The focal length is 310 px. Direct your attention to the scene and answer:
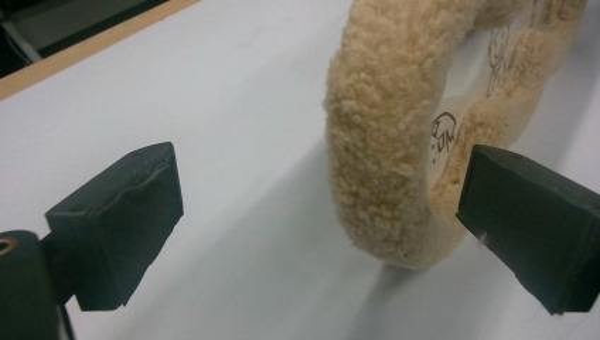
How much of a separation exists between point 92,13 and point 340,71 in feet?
6.244

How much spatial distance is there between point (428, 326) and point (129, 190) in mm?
133

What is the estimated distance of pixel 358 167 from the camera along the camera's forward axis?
0.302 feet

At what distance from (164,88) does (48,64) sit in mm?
201

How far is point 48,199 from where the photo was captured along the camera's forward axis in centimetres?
20.5

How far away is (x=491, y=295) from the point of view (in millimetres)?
141

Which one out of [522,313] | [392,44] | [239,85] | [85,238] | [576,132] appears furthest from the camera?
[239,85]

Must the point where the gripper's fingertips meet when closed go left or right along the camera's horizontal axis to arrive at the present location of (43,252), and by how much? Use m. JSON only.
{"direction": "left", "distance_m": 0.053}

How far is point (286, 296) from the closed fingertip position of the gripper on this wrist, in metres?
0.079

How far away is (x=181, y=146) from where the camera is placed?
22.5cm

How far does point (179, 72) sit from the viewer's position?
290mm

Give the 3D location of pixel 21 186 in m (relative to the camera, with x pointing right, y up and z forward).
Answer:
(-0.196, -0.011, 0.215)

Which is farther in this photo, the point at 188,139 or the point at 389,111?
the point at 188,139

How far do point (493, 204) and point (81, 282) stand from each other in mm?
96

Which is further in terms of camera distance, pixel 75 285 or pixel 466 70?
pixel 466 70

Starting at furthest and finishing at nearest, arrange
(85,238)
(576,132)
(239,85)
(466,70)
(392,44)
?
(239,85) → (576,132) → (466,70) → (392,44) → (85,238)

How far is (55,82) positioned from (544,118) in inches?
16.64

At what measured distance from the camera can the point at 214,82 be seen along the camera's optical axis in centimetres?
27.4

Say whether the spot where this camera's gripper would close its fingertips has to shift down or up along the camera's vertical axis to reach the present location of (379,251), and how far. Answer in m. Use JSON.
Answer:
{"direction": "down", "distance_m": 0.033}

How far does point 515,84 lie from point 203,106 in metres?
0.220

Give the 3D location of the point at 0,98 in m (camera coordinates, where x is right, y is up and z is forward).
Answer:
(-0.290, 0.070, 0.296)

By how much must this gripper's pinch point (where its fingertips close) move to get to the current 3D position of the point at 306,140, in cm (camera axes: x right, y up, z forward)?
(0.0, 1.6, 11.2)

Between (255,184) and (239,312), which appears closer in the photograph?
(239,312)

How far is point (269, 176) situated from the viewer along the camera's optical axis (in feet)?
0.654

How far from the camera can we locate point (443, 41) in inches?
2.99

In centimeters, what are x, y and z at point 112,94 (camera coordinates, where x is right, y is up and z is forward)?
(-17.2, 7.0, 27.9)

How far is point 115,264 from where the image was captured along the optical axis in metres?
0.063
